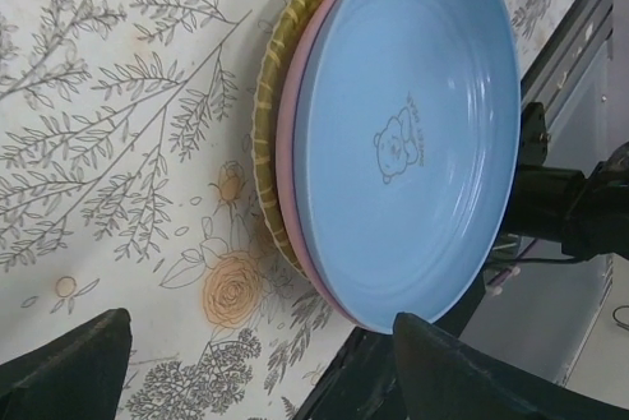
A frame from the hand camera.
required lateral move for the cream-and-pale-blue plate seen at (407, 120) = Right
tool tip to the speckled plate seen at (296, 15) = 14 cm
